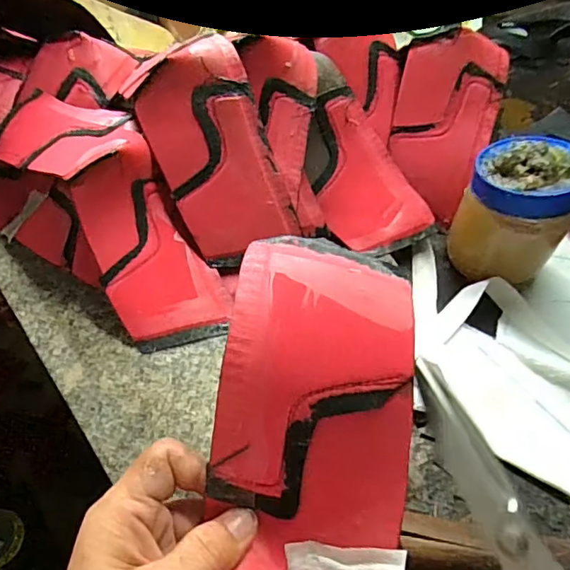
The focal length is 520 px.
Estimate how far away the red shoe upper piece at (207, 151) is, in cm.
38.0
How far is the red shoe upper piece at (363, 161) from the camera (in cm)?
42.2
